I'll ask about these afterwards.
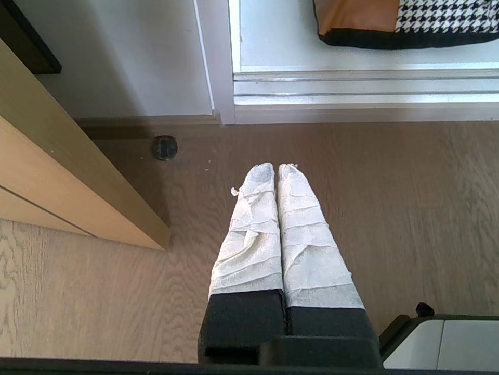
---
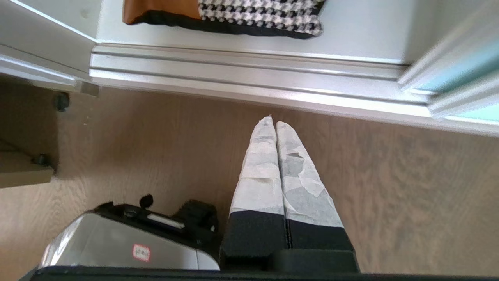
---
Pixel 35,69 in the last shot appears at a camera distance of 22.5 inches.
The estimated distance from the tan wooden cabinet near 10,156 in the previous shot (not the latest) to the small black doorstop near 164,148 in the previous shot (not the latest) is 19.7 inches.
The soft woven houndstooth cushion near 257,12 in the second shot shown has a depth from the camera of 17.2 inches.
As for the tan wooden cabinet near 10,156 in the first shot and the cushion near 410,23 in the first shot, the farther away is the cushion.
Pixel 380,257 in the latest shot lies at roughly 21.3 inches from the camera.
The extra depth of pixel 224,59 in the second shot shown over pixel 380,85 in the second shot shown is 3.3 inches.
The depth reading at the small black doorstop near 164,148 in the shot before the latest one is 31.6 inches.
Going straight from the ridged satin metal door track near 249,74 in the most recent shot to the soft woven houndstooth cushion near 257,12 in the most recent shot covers 5.6 inches.
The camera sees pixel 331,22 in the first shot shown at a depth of 28.6 inches.
